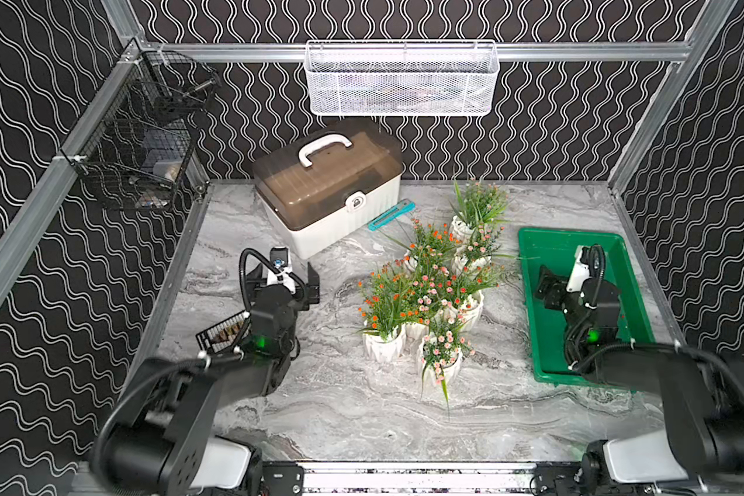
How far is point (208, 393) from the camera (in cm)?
46.5
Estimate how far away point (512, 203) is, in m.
1.173
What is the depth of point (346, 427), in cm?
82.8
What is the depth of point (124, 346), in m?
0.925
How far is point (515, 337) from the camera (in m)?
0.942
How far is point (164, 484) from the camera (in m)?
0.423
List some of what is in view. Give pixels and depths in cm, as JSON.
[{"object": "pink flower plant middle pot", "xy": [484, 242], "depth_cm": 92.4}, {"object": "green grass potted plant", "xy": [480, 202], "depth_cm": 102.0}, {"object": "teal utility knife", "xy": [404, 207], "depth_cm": 115.4}, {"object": "white box brown lid", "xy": [313, 190], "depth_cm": 92.2}, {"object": "red flower potted plant", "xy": [433, 243], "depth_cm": 91.5}]
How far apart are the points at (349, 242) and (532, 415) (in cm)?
55.6
